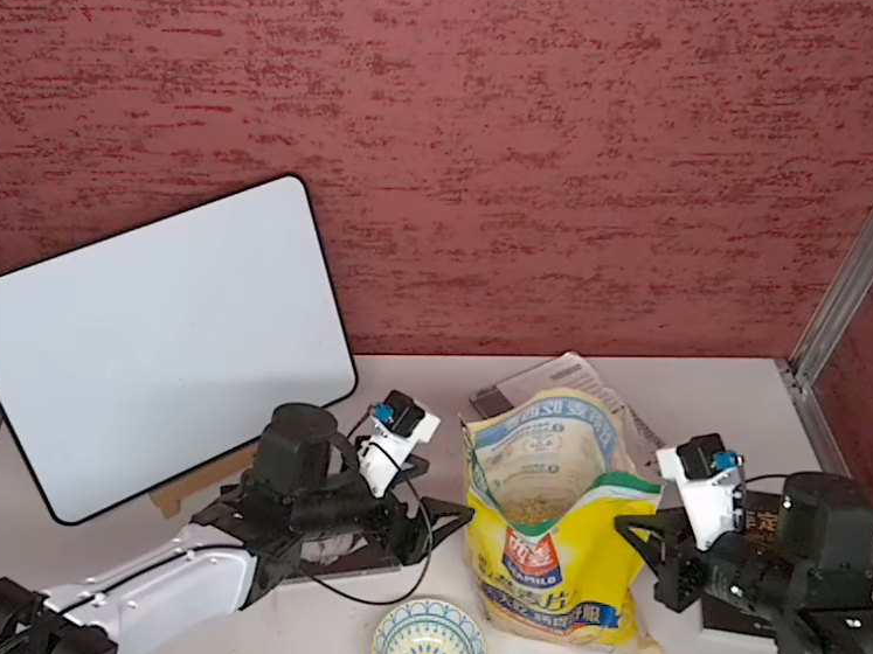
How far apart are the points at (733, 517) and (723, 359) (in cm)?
62.7
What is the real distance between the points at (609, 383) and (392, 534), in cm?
55.5
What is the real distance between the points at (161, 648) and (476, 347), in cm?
80.2
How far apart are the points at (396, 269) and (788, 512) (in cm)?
63.7
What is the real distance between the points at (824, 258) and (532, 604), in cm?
67.4
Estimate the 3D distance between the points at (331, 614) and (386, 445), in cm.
29.8
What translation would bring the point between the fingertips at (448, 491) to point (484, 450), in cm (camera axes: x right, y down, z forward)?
3.5, -4.1, -0.8
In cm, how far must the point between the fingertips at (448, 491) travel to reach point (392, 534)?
10.6
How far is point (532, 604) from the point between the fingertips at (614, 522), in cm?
11.6
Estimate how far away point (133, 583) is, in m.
0.56
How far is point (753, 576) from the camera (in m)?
0.69
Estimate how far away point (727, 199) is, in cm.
106.2
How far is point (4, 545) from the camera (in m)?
1.02
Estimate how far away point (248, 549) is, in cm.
64.7
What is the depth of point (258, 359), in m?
1.12
